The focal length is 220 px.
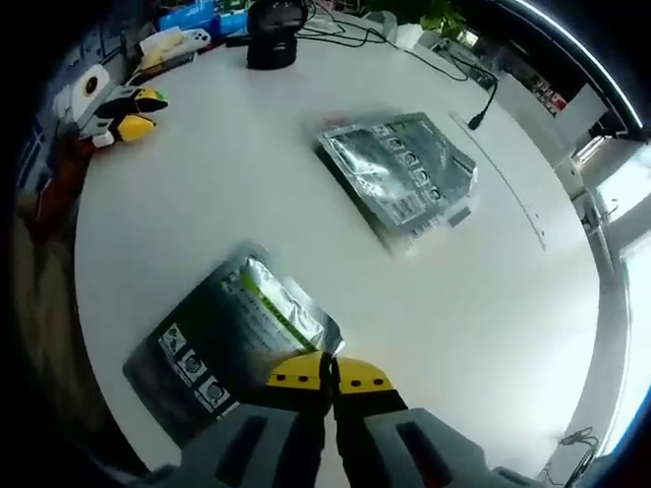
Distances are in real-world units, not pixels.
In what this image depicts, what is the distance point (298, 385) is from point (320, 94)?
294 millimetres

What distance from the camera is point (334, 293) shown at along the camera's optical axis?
0.141 m

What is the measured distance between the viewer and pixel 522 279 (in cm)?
19.0

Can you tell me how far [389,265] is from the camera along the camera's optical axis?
15.7cm

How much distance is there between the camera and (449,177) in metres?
0.185

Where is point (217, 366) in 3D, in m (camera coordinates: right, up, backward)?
(-0.075, -0.072, -0.104)

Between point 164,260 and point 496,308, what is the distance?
0.294 metres

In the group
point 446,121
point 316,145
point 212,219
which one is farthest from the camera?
point 446,121

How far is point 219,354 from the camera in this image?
107mm

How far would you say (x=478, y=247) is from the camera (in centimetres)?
18.6

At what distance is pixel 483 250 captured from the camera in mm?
187

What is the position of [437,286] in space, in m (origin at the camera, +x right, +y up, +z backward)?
(0.081, -0.029, -0.160)

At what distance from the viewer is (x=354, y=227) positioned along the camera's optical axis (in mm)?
162

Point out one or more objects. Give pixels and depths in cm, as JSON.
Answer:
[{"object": "silver foil pouch", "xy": [229, 330], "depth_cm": 11.4}, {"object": "white table", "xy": [203, 183], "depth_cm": 14.8}]

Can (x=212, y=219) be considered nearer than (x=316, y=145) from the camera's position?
Yes

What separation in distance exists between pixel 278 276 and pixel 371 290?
2.53 inches

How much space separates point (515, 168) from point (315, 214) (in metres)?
0.410

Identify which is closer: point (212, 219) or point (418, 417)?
point (418, 417)
